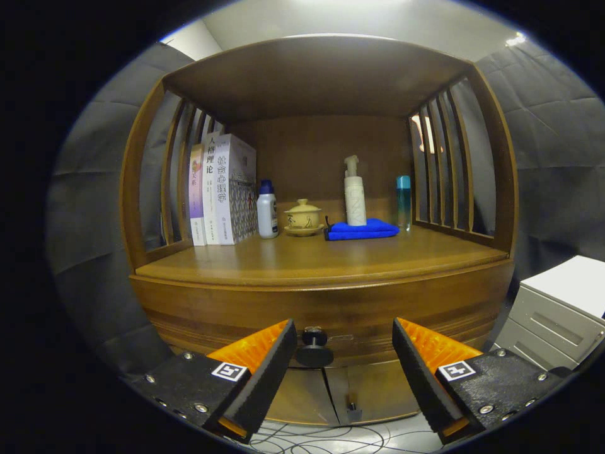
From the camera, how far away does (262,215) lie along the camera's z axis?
1.376 feet

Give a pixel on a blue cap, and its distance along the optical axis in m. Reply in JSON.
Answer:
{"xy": [266, 186], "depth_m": 0.424}

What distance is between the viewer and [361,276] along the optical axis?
19.6cm

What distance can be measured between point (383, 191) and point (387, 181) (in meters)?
0.034

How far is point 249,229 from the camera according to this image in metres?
0.474

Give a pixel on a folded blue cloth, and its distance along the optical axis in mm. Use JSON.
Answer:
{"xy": [362, 229], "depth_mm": 365}

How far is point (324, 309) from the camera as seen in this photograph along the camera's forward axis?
191 millimetres

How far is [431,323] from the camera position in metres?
0.180

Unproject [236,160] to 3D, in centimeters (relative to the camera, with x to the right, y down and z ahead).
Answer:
(-14.4, -15.7, 39.7)

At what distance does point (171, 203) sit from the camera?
33.2 centimetres

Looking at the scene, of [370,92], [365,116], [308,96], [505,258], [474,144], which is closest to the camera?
[505,258]

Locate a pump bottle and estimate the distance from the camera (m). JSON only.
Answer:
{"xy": [355, 192], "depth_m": 0.435}

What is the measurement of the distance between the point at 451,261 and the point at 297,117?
543 mm

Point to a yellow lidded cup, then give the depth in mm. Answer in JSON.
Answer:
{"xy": [303, 217], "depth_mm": 415}

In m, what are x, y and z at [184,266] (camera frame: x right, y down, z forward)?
(-0.177, 0.062, 0.263)

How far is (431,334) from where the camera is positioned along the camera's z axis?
94 mm

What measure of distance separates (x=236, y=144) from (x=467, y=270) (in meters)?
0.470

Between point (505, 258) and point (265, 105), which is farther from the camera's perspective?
point (265, 105)

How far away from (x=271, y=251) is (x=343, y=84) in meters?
0.400

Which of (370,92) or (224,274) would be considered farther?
(370,92)

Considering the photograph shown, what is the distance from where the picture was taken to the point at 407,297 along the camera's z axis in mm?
180

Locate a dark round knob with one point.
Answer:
[314,348]

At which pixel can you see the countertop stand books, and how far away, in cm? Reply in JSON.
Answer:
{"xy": [221, 189], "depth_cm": 37.3}
